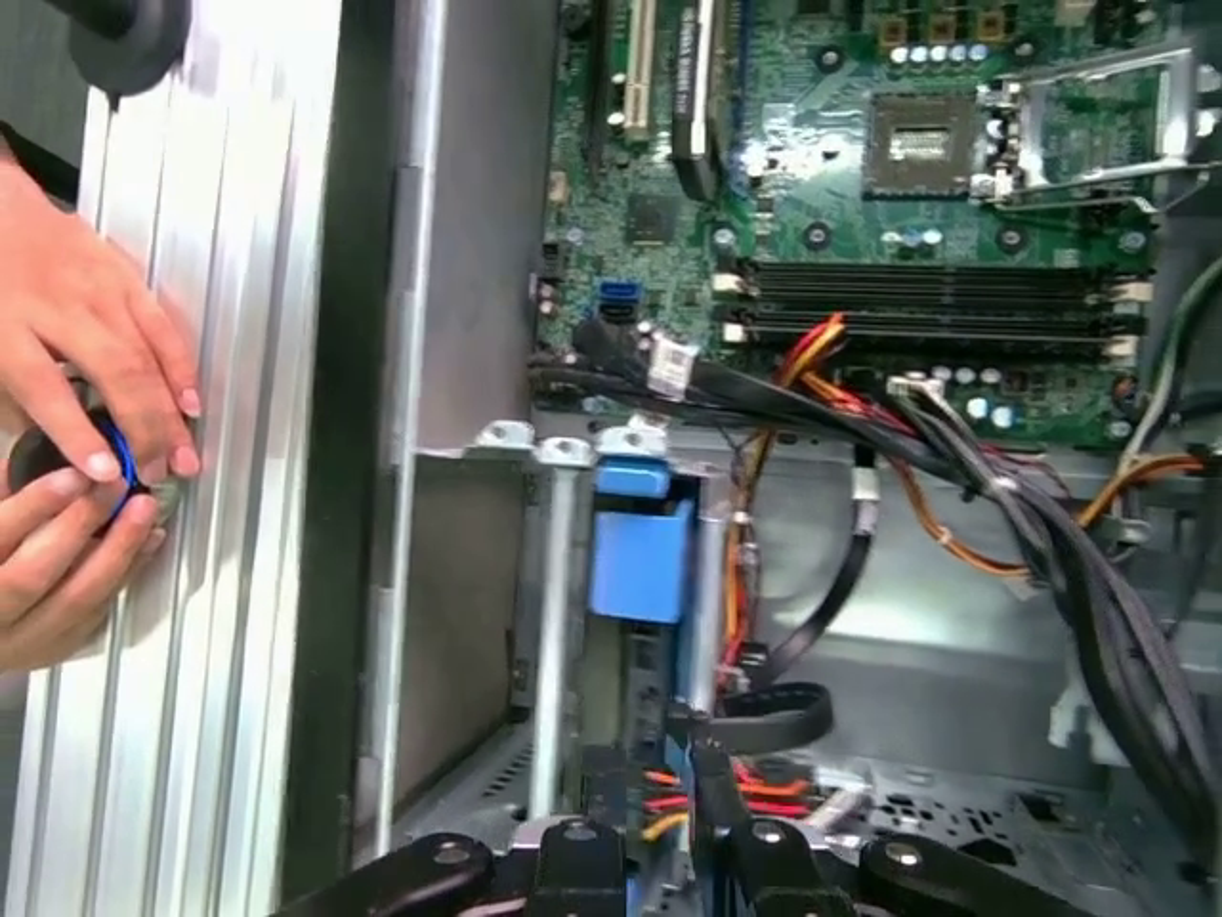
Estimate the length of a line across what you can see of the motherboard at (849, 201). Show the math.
Real span: about 24.5 cm
Opposite edges: (550, 173), (1156, 231)
Apparent span = sqrt((1156 - 550)^2 + (231 - 173)^2) = 609 px
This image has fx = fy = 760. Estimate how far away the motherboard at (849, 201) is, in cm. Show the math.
Distance from the camera = focal length * real span / apparent span = 760 * 24.5 / 609 = 30.6 cm
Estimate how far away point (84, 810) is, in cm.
42.0
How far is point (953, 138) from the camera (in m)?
0.302
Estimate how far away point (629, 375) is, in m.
0.274
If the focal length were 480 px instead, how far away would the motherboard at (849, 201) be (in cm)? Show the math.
Distance from the camera = focal length * real span / apparent span = 480 * 24.5 / 609 = 19.3 cm
